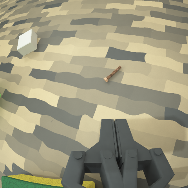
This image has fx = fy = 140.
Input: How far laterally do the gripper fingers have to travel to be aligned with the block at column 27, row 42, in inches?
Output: Around 4.2 in left.
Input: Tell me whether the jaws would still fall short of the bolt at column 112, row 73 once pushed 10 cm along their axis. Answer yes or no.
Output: No.
